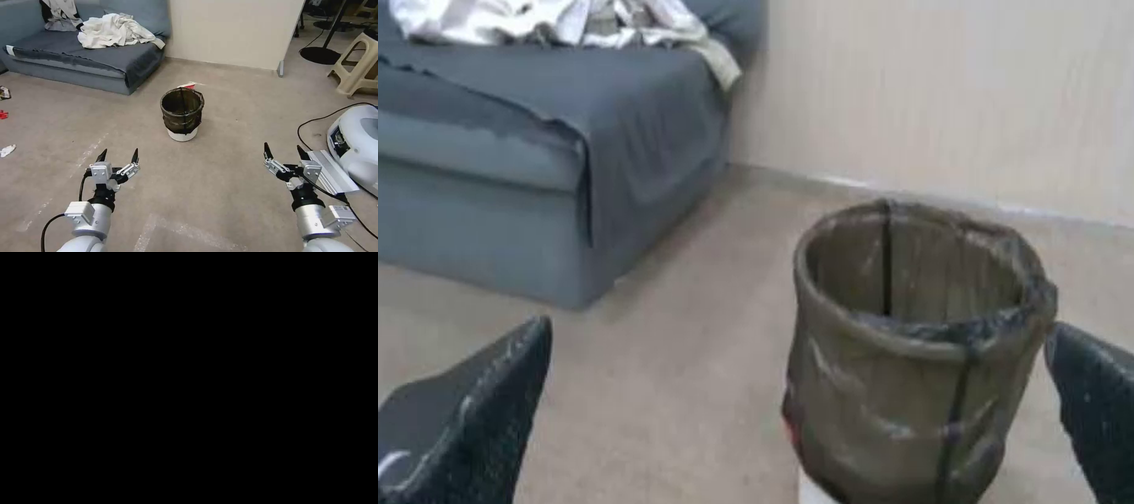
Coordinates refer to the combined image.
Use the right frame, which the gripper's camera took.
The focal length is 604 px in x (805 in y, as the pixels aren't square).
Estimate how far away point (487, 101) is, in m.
0.940
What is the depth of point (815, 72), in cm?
151.9
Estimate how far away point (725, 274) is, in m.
1.170
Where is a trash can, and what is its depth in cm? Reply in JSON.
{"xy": [913, 402], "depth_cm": 52.2}
